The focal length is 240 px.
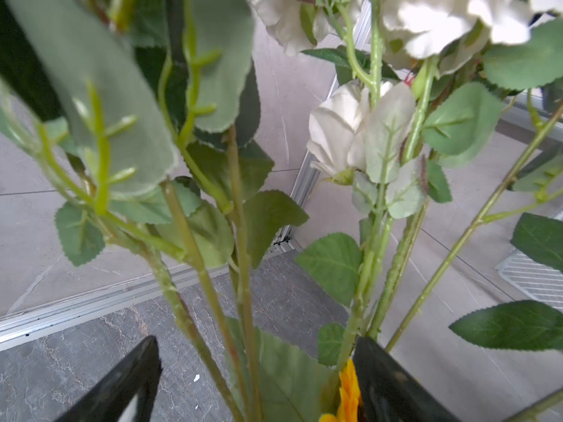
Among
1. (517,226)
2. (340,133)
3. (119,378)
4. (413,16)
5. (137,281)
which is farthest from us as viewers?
(137,281)

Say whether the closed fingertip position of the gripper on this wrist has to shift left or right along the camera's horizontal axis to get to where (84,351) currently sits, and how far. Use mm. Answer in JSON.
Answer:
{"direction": "left", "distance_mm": 282}

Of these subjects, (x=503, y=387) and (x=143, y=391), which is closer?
(x=143, y=391)

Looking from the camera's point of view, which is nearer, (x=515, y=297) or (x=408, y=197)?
(x=408, y=197)

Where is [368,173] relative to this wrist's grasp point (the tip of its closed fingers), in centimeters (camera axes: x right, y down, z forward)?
(4.9, -6.8, 2.4)

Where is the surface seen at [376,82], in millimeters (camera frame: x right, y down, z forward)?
(47, -60, 123)

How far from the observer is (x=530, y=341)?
14.1cm

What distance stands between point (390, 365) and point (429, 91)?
0.348 ft

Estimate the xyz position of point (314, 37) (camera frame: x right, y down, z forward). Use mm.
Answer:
(18, -93, 138)

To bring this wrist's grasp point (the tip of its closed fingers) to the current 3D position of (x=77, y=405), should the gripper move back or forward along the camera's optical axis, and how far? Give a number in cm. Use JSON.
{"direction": "back", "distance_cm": 3.9}

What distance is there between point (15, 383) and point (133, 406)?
1.283 ft

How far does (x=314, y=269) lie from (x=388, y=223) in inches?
1.71

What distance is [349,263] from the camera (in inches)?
4.87

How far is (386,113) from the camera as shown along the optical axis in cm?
11.0

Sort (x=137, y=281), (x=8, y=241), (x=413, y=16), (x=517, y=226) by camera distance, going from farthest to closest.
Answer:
(x=137, y=281)
(x=8, y=241)
(x=517, y=226)
(x=413, y=16)

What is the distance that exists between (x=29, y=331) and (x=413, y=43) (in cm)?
54.0

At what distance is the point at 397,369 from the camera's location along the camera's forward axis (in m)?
0.08

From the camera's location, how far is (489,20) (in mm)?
92

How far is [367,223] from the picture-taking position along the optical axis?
0.13 metres

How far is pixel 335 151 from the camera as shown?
0.14m

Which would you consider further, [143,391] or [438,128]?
[438,128]

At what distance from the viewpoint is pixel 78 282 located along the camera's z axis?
1.314ft

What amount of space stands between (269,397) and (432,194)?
0.14 meters

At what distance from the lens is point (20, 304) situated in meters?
0.36

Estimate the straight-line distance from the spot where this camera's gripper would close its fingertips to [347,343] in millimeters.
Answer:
71

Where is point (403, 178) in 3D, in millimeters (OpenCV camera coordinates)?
(55, -14, 113)

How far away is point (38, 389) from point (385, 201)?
45.3 cm
